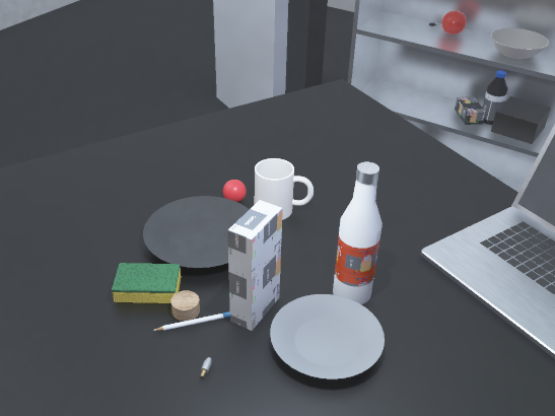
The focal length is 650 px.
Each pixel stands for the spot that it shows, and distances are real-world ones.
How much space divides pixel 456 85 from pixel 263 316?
5.343 ft

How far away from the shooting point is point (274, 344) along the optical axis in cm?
89.5

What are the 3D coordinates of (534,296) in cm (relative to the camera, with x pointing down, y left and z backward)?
(13.7, -39.6, -99.8)

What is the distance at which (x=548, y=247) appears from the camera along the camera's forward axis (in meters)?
1.10

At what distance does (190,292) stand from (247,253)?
162mm

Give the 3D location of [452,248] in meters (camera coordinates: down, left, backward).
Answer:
(0.068, -0.293, -1.089)

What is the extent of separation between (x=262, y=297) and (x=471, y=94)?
5.375 ft

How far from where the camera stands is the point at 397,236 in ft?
3.71

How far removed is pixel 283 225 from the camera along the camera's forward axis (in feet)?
3.76

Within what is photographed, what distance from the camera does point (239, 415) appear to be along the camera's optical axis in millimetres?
822

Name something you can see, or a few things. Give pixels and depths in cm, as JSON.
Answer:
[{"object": "cylinder", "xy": [185, 305], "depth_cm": 94.8}, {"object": "plate", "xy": [327, 336], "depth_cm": 93.1}]

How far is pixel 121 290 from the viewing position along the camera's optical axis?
3.164 feet

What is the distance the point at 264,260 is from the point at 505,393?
37.1 centimetres

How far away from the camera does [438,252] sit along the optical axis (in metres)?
1.08

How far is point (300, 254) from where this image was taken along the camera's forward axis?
1085 mm
